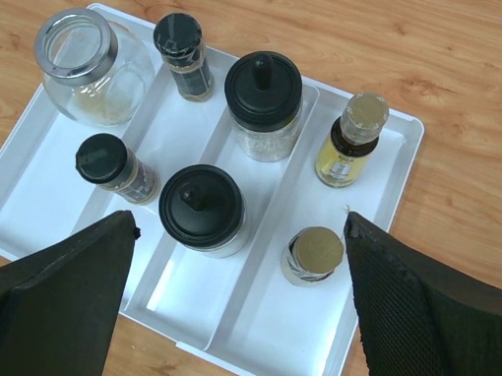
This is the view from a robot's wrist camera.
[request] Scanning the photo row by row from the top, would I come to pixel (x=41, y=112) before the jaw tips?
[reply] yes
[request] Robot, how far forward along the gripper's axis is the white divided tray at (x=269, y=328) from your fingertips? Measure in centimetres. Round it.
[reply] 6 centimetres
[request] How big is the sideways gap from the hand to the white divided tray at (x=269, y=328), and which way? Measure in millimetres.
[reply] right by 21 millimetres
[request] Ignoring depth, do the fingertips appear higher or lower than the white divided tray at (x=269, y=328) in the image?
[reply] higher
